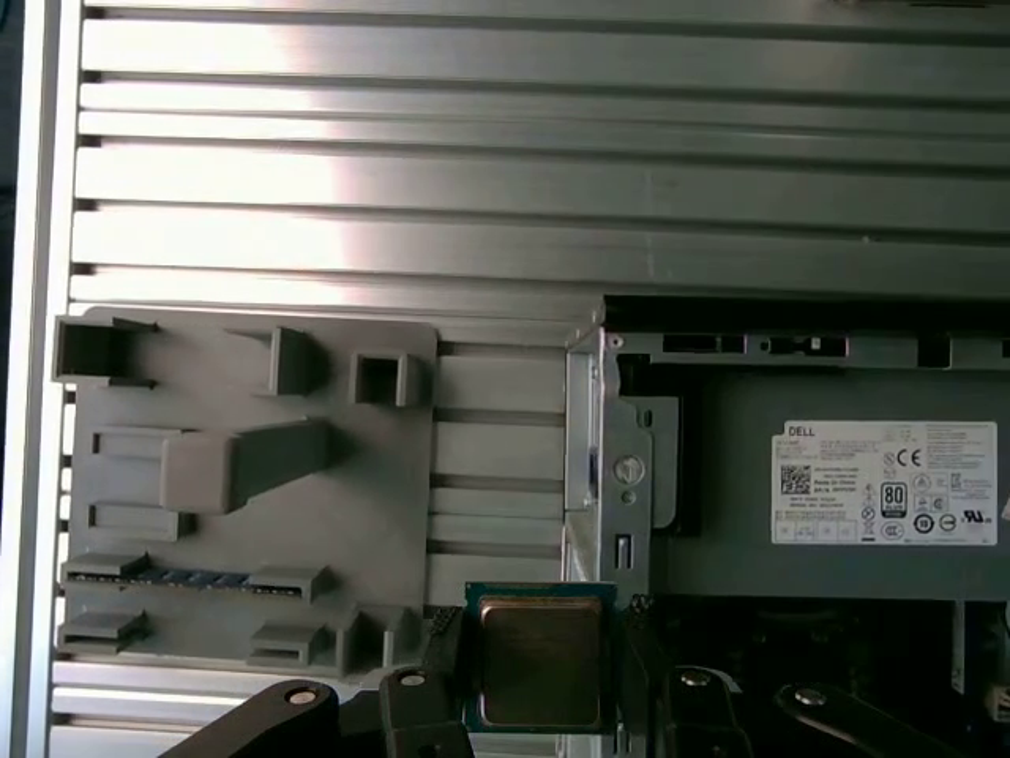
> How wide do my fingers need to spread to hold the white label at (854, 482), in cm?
4.3 cm
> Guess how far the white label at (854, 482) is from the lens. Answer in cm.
21.5 cm
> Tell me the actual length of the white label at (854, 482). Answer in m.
0.077 m
